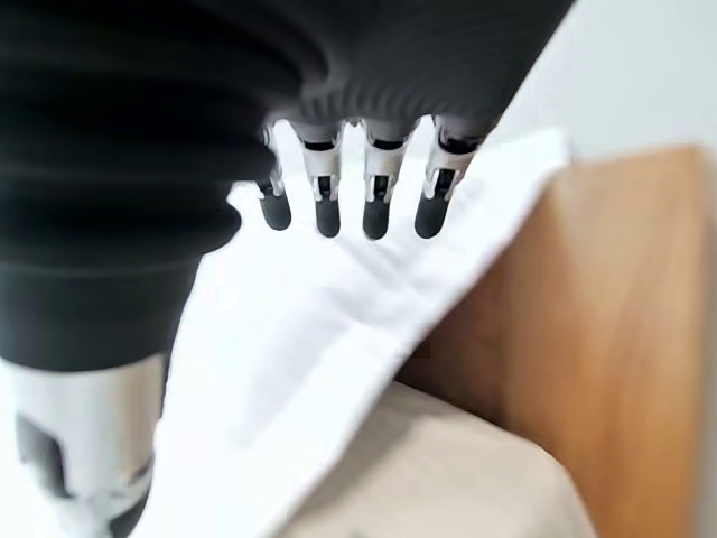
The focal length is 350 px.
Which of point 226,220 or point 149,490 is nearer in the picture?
point 226,220

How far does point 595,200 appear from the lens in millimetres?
178

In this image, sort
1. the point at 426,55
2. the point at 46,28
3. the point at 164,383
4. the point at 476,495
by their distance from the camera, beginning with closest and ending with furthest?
the point at 46,28 → the point at 426,55 → the point at 164,383 → the point at 476,495

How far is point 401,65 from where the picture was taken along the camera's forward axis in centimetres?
6.2

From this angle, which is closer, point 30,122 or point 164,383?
point 30,122

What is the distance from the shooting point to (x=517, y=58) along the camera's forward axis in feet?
0.210

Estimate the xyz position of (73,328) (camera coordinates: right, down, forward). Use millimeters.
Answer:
(-47, 8, 63)

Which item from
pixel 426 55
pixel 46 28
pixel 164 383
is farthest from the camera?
pixel 164 383

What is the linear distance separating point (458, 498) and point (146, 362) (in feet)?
0.451

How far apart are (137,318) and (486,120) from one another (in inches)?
3.45

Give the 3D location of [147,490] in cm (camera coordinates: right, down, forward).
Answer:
(-5.2, 5.4, 9.4)

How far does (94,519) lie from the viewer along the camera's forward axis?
85 millimetres

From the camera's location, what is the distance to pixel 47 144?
0.044 meters

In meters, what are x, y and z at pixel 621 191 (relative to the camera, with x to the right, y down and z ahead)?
(0.135, -0.046, 0.171)

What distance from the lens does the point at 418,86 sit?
0.068 m

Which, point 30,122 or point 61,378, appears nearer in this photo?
point 30,122

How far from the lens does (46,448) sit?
74mm

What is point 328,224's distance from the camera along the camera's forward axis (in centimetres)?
16.4

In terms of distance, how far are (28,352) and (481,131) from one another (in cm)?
10.9

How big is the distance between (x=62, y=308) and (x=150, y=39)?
0.149 feet

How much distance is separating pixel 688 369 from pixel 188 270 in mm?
199

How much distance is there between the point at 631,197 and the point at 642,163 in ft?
0.056

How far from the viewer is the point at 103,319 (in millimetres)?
64
